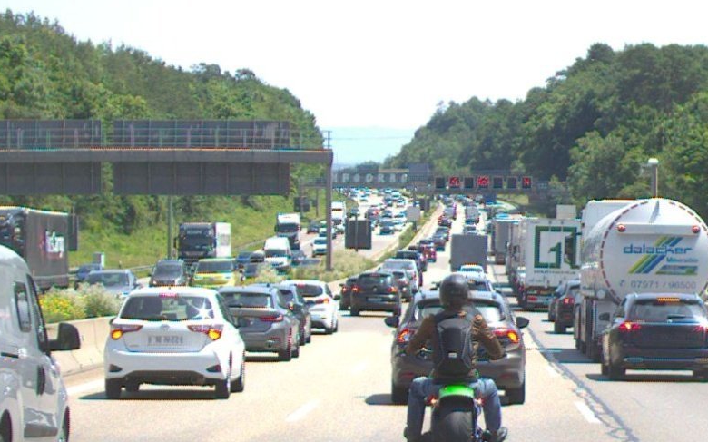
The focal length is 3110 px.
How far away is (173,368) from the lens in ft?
134

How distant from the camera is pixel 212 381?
41.8 m

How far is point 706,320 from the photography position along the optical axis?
5055 centimetres

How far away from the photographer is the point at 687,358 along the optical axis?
166 feet
